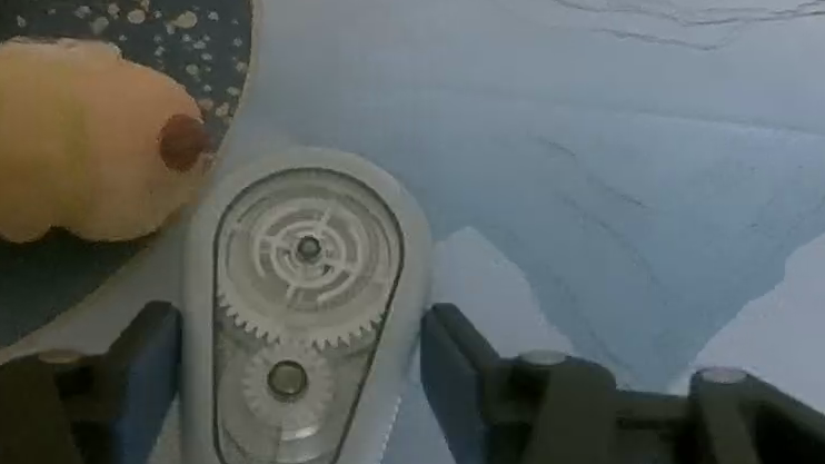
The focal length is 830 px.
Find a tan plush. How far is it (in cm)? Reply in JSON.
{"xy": [45, 147], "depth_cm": 17.8}
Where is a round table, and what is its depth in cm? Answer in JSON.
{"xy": [656, 35], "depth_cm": 24.5}
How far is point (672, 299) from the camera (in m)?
0.191
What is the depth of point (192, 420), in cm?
13.2
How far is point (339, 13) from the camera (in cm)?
25.0
